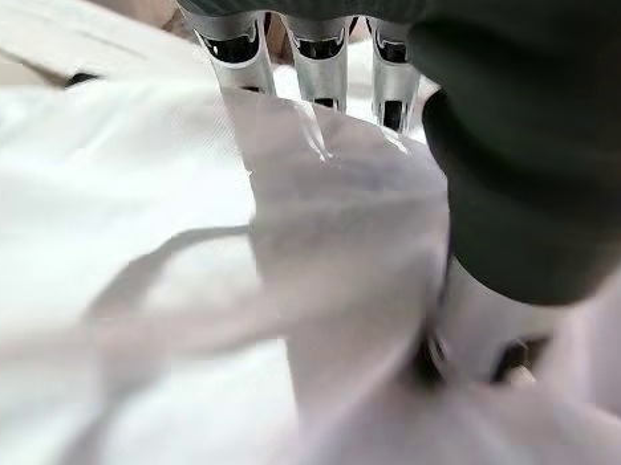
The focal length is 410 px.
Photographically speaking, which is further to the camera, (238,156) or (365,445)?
(238,156)

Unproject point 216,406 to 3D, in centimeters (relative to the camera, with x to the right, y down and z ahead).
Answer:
(-1.9, 3.5, 8.5)

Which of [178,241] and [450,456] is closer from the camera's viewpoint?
[450,456]

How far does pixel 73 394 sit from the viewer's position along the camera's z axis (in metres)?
0.091

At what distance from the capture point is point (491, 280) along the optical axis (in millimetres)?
68

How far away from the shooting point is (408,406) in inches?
3.18

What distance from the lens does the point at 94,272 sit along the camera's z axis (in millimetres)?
106

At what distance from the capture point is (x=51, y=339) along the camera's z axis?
9.7cm

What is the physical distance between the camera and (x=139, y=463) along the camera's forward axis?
0.269 feet

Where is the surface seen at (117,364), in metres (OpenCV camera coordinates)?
(-0.041, 0.028, 0.093)

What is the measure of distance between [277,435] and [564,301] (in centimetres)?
5.8

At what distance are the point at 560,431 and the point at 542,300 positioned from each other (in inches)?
1.07

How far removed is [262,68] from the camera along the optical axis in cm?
11.2

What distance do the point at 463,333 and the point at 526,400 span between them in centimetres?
1.9

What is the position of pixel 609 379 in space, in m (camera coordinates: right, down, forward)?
(0.066, 0.032, 0.086)

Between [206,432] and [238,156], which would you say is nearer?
[206,432]

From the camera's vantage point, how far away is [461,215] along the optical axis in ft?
0.201

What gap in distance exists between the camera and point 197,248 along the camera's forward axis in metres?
0.105

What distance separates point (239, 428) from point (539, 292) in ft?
0.201

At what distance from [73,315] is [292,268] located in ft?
0.165

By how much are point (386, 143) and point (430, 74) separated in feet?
0.199
